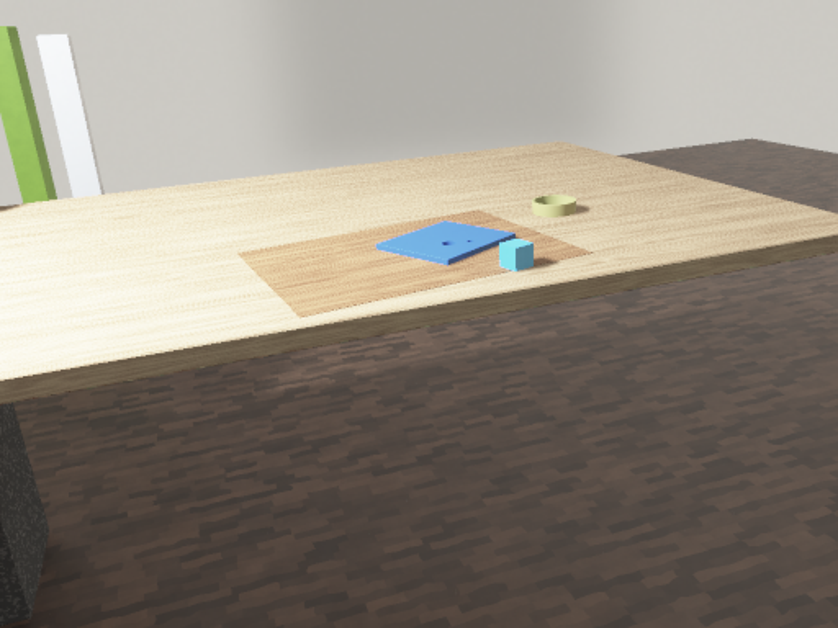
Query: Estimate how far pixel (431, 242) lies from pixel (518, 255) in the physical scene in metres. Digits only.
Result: 0.167
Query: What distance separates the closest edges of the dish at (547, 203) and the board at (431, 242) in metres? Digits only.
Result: 0.127
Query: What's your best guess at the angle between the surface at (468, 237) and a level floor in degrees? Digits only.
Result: 0
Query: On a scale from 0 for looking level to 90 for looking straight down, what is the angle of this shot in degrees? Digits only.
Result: 21
